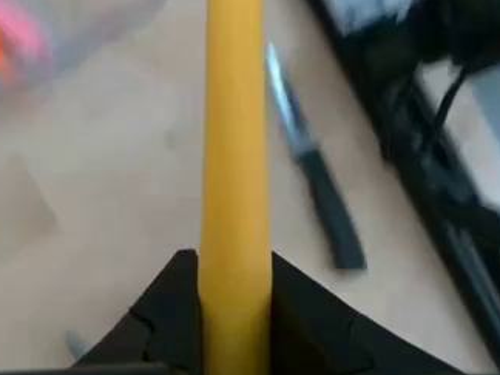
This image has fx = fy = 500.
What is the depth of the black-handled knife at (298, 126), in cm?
37.8
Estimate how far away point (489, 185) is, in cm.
49.7
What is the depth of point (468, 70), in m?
0.38
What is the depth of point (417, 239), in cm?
43.1
